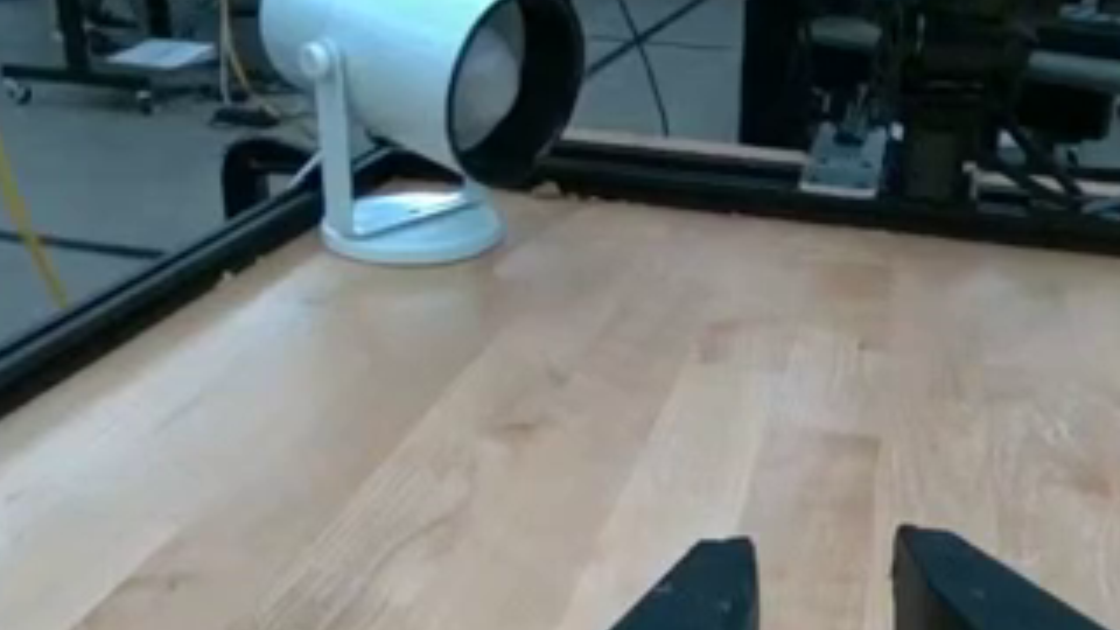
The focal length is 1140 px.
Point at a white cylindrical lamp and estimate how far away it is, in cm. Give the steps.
Location: (407, 71)
Opposite edges: (295, 86), (554, 130)
Size in the image = √((554 − 295)² + (130 − 86)²) = 263 px
True size ≈ 13.9 cm
Depth = focal length × true size / size in the image = 1140 × 13.9 / 263 = 60.3 cm
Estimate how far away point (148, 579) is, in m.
0.37
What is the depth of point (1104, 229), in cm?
73.6
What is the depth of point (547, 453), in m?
0.46
